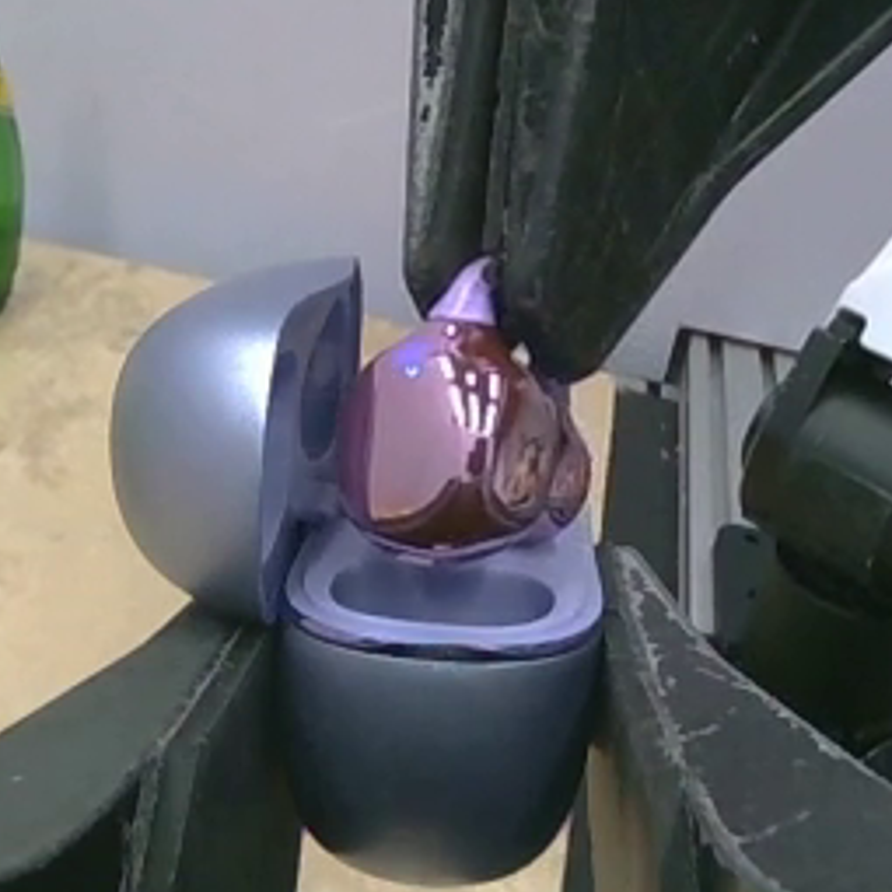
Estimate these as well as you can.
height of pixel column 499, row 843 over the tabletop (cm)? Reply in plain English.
Its height is 25.4 centimeters.
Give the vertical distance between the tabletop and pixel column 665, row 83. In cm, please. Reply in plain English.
Its height is 30.9 centimeters.
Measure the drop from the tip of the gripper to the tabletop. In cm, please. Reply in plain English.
The drop is 24.8 centimeters.
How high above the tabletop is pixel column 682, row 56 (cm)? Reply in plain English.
It's 31.0 centimeters up.
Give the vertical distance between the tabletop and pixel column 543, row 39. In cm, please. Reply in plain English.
It's 31.2 centimeters up.
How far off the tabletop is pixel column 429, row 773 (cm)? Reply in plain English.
It's 26.1 centimeters up.
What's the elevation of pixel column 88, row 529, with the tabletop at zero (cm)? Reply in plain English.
Its height is 0.0 centimeters.
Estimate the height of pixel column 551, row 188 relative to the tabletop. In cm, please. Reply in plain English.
It's 30.3 centimeters up.
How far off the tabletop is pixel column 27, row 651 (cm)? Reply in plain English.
It's 0.0 centimeters up.
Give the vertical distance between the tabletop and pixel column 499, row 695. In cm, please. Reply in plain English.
Its height is 26.8 centimeters.
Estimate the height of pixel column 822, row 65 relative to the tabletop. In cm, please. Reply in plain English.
It's 30.8 centimeters up.
